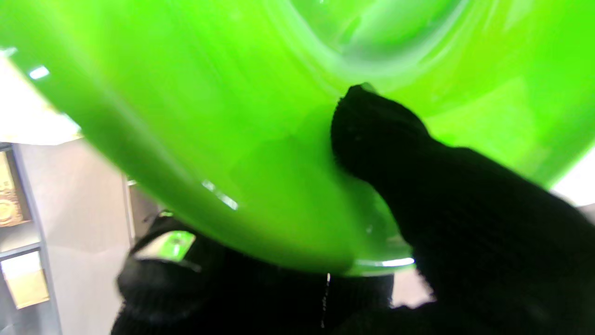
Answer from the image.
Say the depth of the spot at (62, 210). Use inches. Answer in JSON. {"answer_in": 21.2}
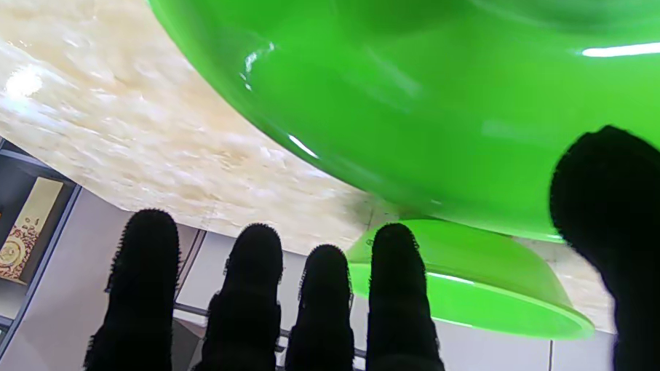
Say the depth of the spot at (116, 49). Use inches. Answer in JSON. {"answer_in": 8.2}
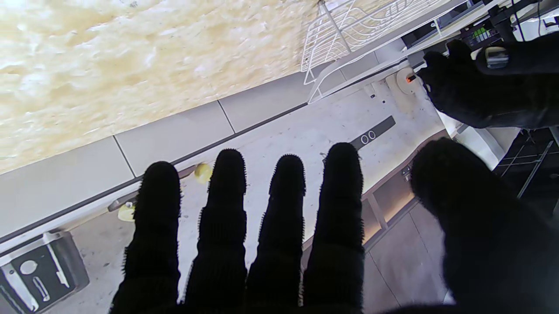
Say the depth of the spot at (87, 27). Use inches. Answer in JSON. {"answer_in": 7.6}
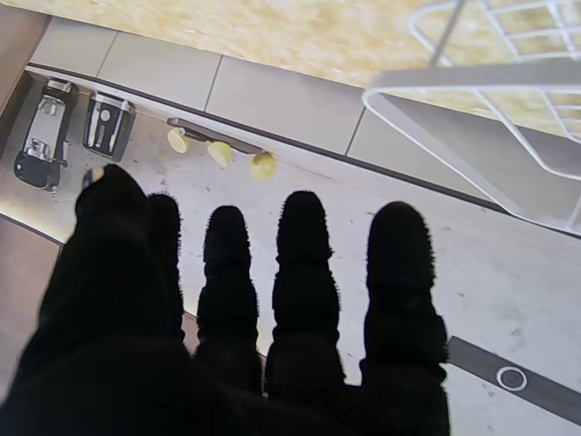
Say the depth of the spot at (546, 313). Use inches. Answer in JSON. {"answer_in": 17.3}
